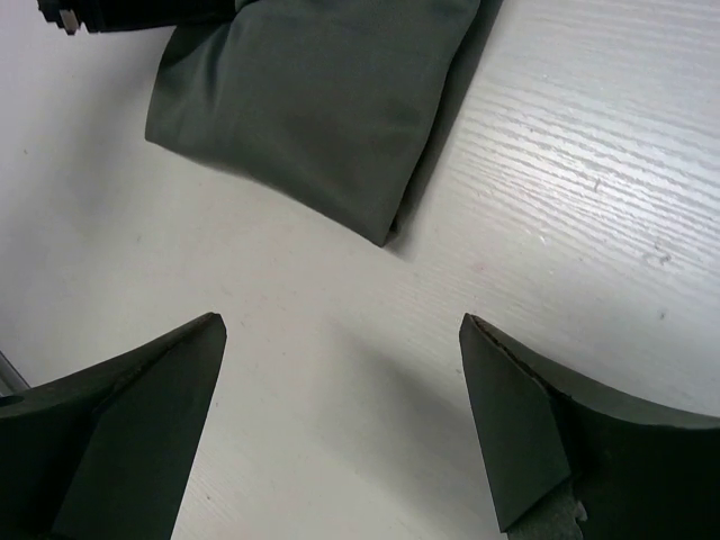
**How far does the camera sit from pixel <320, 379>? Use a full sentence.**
Looking through the camera, pixel <320, 379> is about 10.3 inches away.

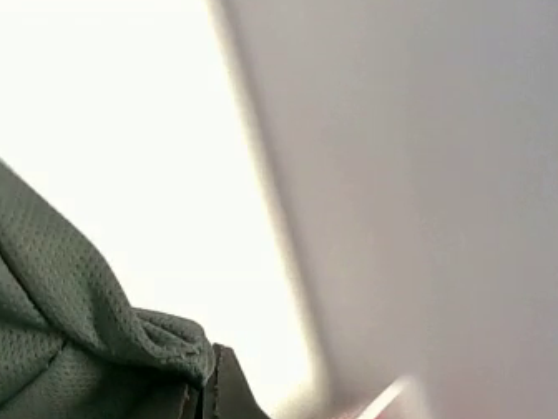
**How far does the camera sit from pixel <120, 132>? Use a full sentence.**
Looking through the camera, pixel <120, 132> is about 21.7 inches away.

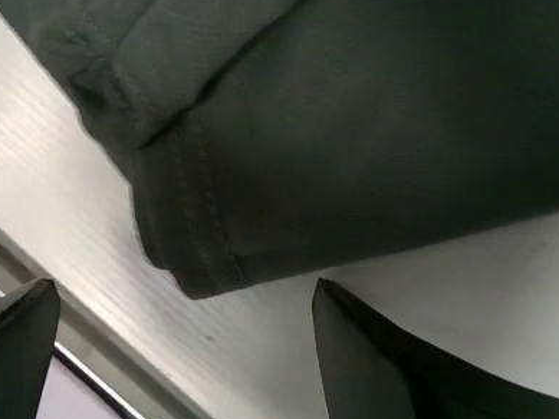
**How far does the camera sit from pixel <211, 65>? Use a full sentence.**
Looking through the camera, pixel <211, 65> is about 4.8 inches away.

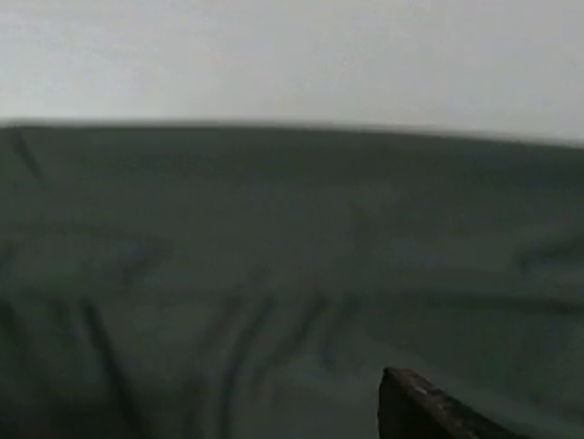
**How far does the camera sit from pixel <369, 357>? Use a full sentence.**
Looking through the camera, pixel <369, 357> is about 11.3 inches away.

